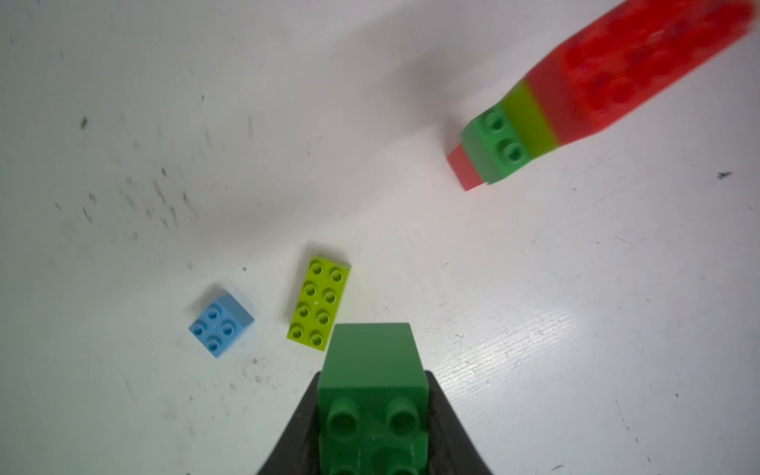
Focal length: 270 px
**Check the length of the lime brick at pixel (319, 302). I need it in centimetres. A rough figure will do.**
That's around 6 cm.

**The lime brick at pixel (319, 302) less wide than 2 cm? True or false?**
false

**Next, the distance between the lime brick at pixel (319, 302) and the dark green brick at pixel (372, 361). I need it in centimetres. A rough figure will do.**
approx 13 cm

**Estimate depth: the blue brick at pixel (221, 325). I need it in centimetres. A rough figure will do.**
About 21 cm.

